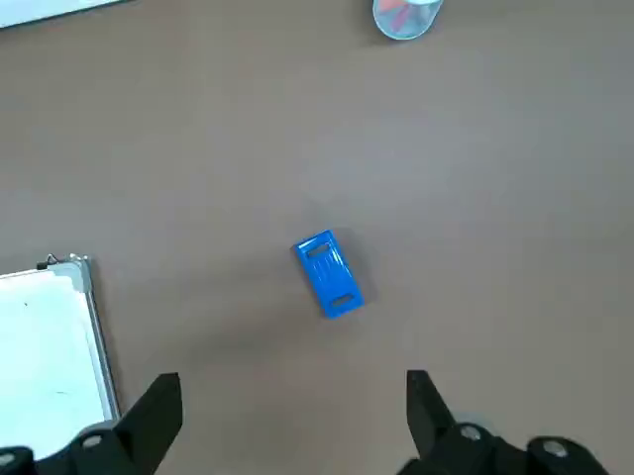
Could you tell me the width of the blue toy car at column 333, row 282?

0.051 m

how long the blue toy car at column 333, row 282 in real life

0.107 m

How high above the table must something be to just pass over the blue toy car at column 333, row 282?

0.035 m

